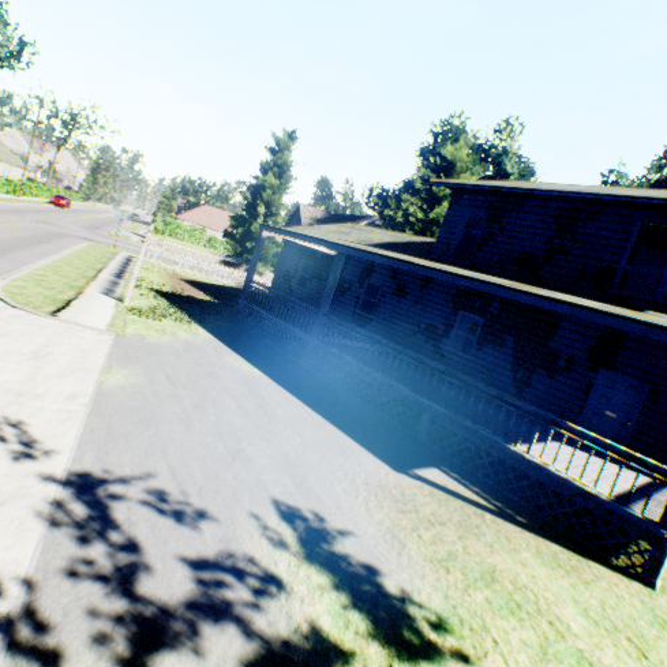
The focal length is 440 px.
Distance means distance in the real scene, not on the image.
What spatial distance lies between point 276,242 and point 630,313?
4075cm

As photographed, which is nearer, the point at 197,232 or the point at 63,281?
the point at 63,281

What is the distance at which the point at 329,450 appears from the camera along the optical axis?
917 centimetres

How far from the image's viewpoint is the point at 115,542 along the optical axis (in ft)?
15.8

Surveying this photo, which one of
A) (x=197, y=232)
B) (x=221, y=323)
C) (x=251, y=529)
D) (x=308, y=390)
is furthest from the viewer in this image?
(x=197, y=232)

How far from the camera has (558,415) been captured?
46.8ft

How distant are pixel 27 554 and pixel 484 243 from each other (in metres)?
16.0

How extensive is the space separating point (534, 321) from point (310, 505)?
439 inches

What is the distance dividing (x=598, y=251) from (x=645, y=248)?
519 centimetres

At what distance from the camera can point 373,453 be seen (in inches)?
387

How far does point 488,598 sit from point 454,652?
1408 millimetres

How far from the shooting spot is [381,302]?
773 inches

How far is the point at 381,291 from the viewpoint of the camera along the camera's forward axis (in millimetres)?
19704

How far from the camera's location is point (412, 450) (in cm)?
1086

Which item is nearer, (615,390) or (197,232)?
(615,390)

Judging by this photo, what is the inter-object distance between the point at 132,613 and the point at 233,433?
14.3 feet

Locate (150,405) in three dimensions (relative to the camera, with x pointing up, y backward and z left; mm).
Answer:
(-1362, -8278, 3528)

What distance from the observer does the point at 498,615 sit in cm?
605

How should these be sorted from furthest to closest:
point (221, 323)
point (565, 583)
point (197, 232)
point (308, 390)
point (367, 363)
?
1. point (197, 232)
2. point (221, 323)
3. point (367, 363)
4. point (308, 390)
5. point (565, 583)

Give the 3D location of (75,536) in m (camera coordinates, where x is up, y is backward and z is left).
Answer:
(-2.17, -4.69, 2.78)

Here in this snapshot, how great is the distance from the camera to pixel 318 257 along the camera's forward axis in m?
22.9

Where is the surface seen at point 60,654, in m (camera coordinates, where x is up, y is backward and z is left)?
(-2.55, -3.54, 2.19)

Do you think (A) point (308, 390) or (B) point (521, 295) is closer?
(B) point (521, 295)
